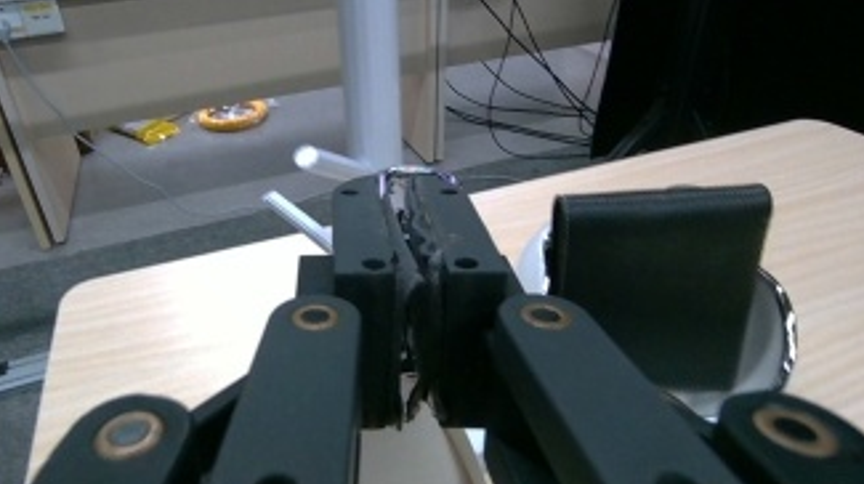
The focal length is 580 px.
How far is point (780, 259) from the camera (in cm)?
44.4
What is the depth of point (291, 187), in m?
1.89
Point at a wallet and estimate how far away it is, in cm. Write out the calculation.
Pixel: (655, 251)
Edges: (548, 287), (753, 287)
Span in the image = 753 - 548 = 205 px
Real span ≈ 9.7 cm
Depth = focal length * real span / span in the image = 580 * 9.7 / 205 = 27.4 cm
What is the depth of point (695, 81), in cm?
131.2
